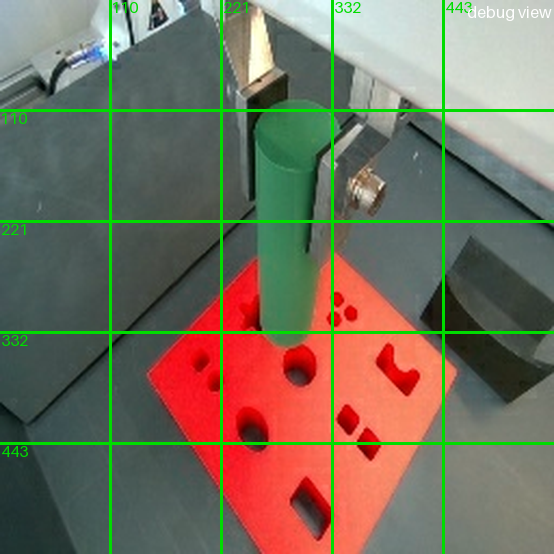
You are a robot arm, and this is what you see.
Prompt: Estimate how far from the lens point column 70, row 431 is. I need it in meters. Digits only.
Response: 0.373

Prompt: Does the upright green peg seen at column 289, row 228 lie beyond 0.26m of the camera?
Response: no

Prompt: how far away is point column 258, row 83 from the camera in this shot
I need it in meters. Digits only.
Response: 0.129

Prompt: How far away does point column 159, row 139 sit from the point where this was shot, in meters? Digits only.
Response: 0.420

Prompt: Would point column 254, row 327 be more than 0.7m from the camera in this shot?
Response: no

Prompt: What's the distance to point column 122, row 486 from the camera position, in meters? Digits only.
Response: 0.351

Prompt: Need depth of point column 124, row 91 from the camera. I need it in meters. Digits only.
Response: 0.395

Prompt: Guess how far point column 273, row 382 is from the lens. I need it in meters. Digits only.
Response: 0.345

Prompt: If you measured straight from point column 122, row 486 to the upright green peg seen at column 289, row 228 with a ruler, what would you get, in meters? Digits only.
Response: 0.323

